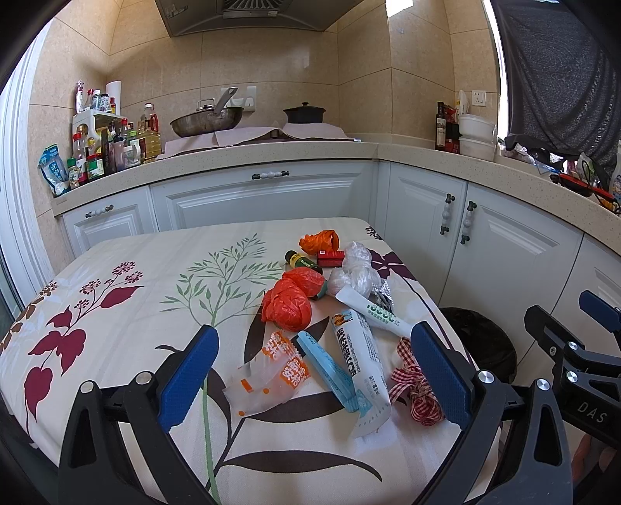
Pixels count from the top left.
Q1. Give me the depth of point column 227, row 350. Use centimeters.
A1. about 21.4cm

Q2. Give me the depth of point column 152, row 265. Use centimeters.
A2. about 36.6cm

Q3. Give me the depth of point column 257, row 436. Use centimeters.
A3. about 13.8cm

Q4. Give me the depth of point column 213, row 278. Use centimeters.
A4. about 32.4cm

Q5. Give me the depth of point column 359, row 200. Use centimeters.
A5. about 88.5cm

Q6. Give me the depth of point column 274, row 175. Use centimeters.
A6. about 70.1cm

